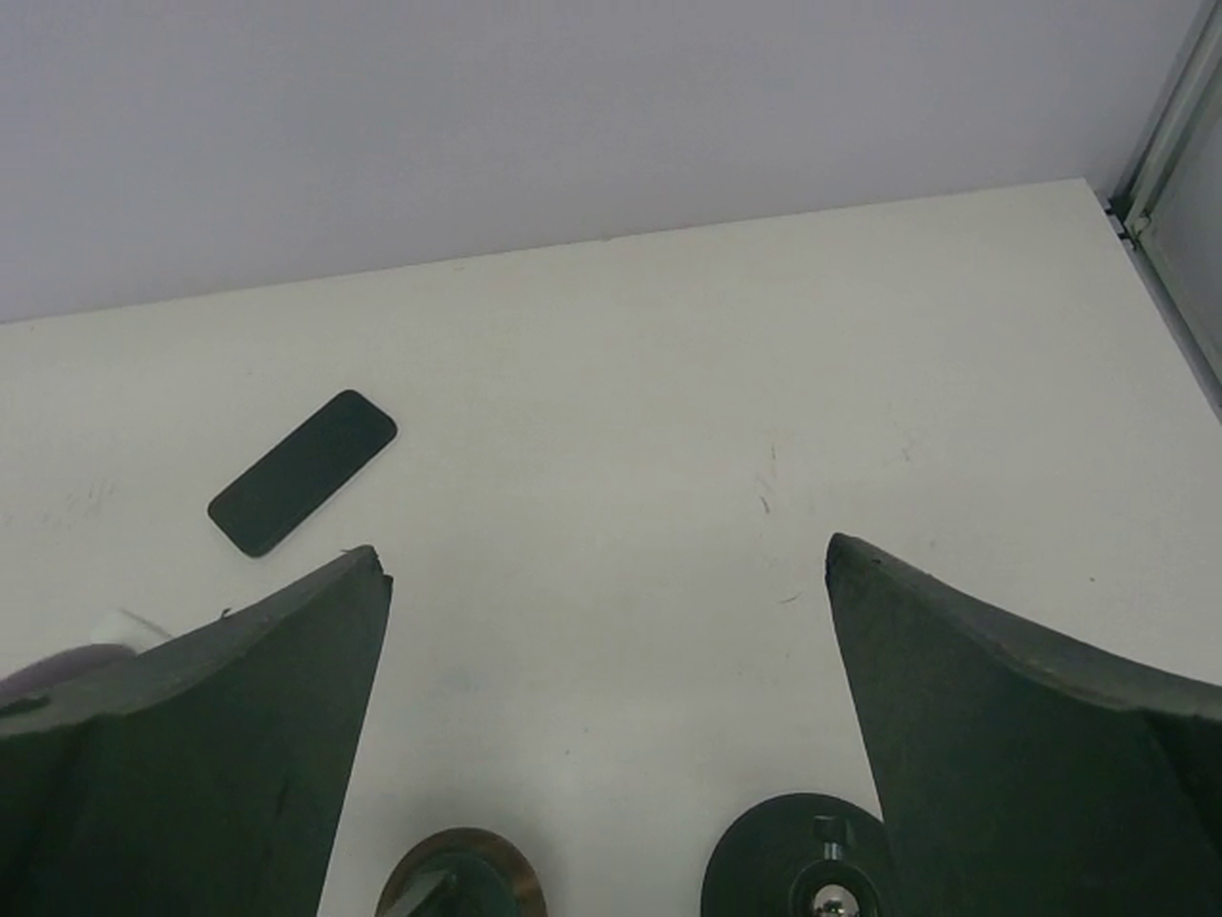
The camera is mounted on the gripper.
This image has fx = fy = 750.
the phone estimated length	14 centimeters
